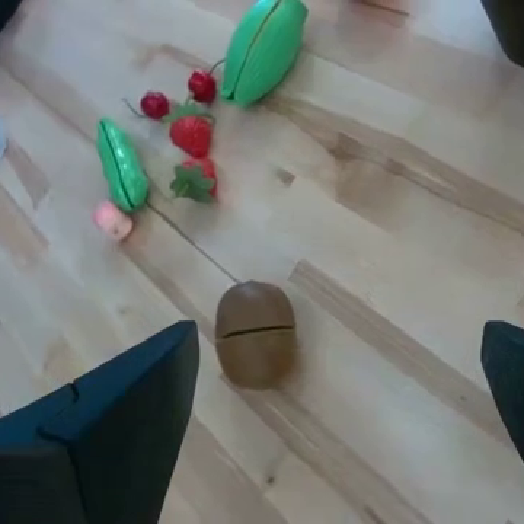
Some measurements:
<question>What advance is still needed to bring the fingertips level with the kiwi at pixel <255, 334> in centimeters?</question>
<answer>14.4</answer>
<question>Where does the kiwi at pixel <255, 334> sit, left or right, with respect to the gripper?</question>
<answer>left</answer>
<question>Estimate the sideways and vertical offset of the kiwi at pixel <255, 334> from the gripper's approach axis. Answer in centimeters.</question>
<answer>4.2 to the left, 8.0 down</answer>
